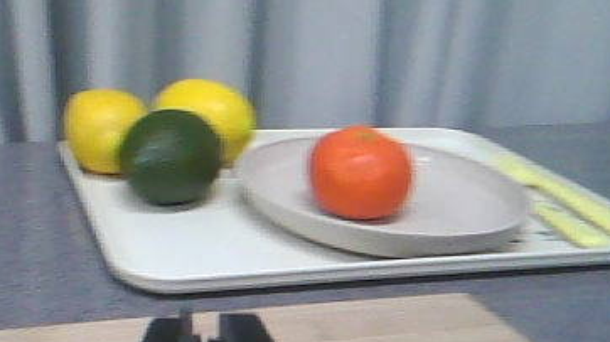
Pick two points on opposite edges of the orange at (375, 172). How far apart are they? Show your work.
Real size ≈ 6.6 cm
Opposite edges: (310, 172), (412, 172)
Apparent size = 412 - 310 = 102 px
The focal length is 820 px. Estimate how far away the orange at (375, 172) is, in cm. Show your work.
Distance from the camera = focal length * real size / apparent size = 820 * 6.6 / 102 = 53.1 cm
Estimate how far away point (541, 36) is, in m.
0.848
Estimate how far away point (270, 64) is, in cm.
78.9
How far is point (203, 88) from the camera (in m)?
0.650
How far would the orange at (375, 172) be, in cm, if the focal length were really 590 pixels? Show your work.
Distance from the camera = focal length * real size / apparent size = 590 * 6.6 / 102 = 38.2 cm
